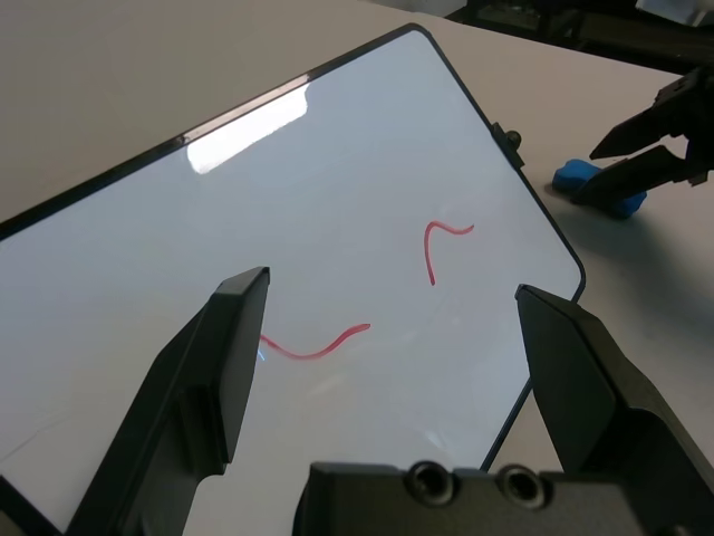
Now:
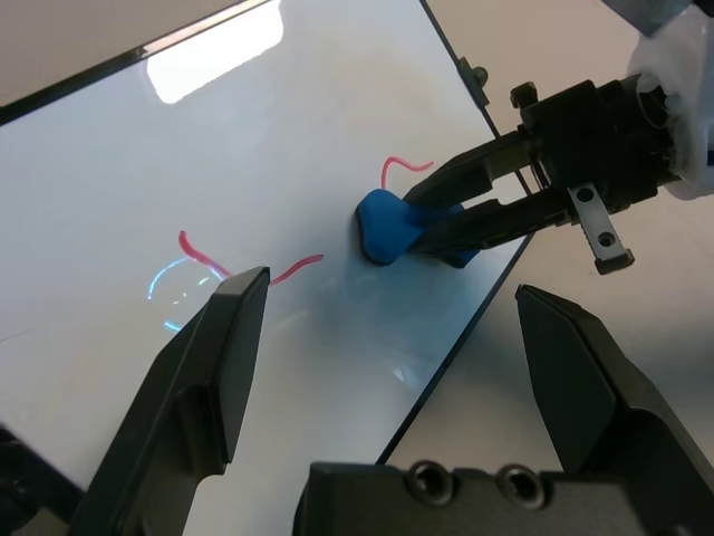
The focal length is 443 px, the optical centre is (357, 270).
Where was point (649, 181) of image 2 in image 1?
moved
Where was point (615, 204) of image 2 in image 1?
moved
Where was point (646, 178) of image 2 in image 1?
moved
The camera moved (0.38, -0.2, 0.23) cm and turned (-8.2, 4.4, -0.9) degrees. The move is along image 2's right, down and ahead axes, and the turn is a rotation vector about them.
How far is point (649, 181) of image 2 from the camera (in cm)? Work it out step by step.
Same point in image 1: it moved, so can't triangulate
Depth ≈ 18.9 cm
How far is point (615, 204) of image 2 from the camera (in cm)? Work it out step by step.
Same point in image 1: it moved, so can't triangulate
Depth ≈ 19.6 cm
